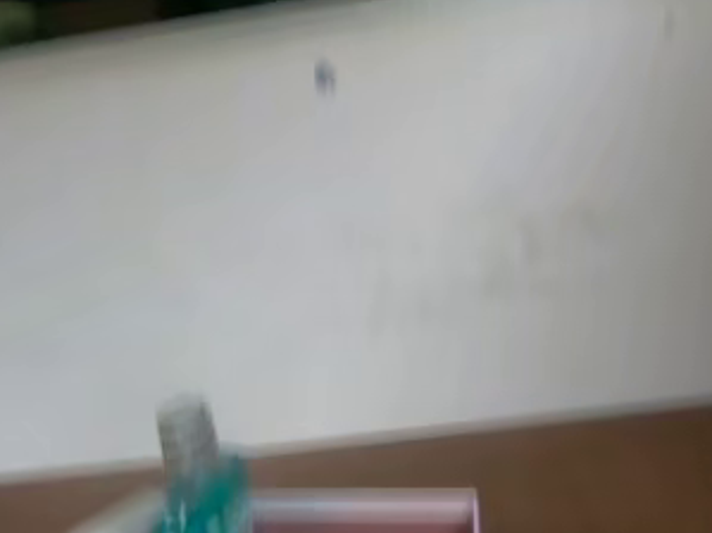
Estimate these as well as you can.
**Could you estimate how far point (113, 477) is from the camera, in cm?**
Estimated at 72.0 cm.

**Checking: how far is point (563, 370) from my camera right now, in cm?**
About 71.6 cm.

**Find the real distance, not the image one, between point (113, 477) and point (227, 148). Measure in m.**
Best guess: 0.325 m.

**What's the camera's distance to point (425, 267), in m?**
About 0.683 m from the camera.

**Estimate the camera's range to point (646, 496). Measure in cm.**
The camera is 60.5 cm from point (646, 496).

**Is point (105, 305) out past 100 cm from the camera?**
no

